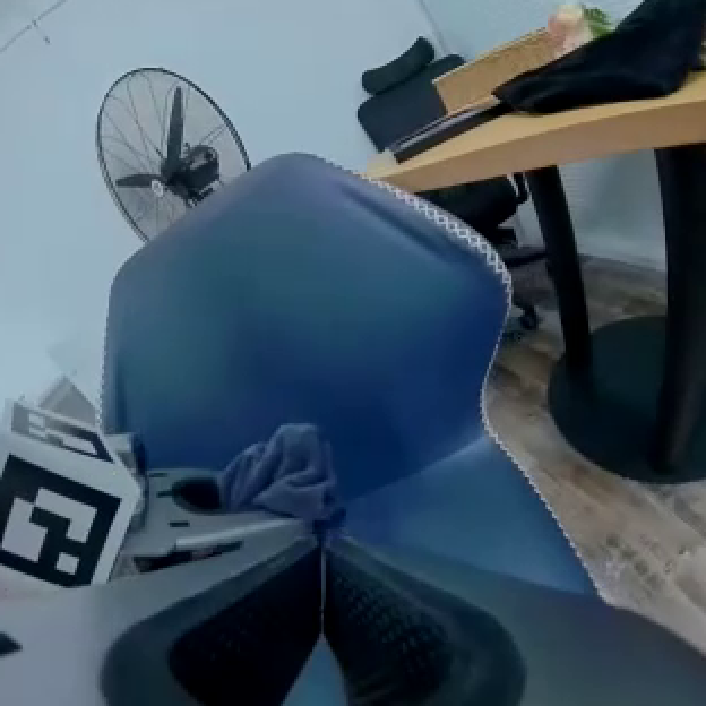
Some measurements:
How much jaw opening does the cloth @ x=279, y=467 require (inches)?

2.2 inches.

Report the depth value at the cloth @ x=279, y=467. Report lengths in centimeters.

21.3 centimeters.

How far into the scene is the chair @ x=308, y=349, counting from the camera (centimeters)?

33.0 centimeters.

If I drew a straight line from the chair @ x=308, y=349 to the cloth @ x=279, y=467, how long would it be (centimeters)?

14.3 centimeters.

